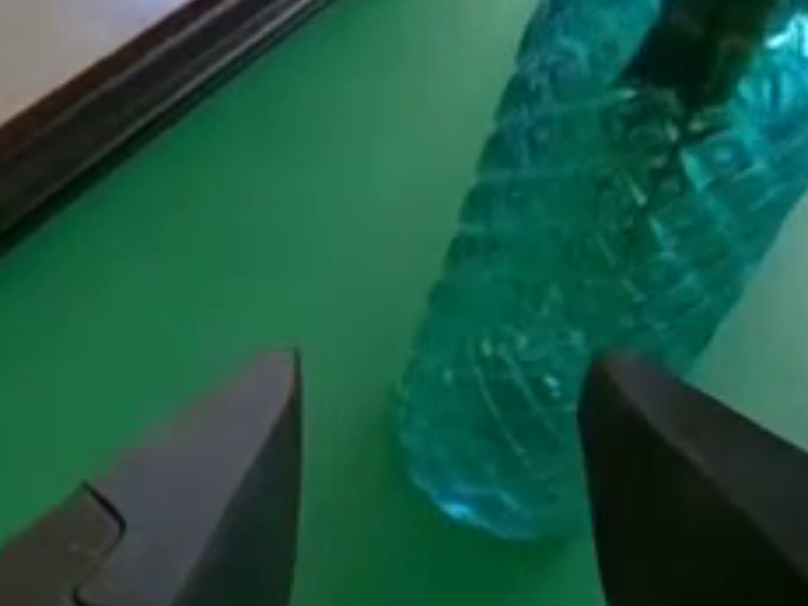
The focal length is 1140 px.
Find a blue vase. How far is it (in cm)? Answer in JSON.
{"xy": [669, 124], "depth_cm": 16.5}
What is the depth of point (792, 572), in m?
0.066
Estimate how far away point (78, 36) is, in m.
2.004
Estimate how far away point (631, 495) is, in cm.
9.3
